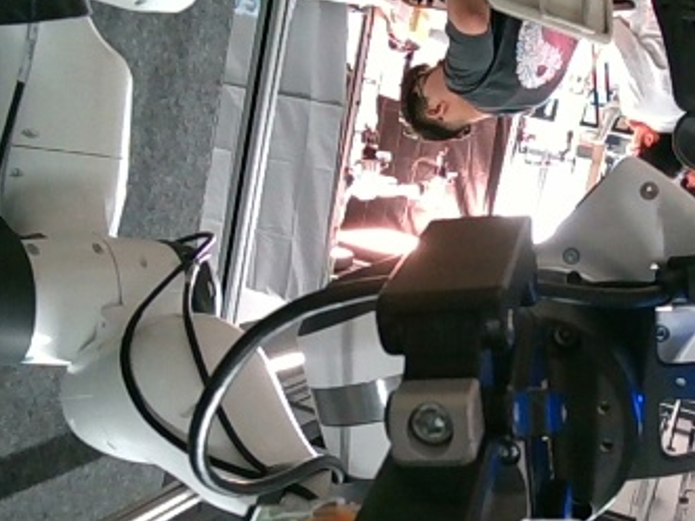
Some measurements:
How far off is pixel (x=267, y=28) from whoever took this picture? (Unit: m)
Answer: About 1.486 metres.
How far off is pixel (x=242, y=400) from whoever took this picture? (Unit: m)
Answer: About 0.497 metres.
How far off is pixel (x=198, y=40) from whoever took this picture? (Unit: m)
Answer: About 1.437 metres.
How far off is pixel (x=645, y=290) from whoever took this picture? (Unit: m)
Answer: About 0.235 metres.
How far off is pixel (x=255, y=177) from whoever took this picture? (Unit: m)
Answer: About 1.539 metres.
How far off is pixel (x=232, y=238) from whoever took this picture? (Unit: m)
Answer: About 1.529 metres.
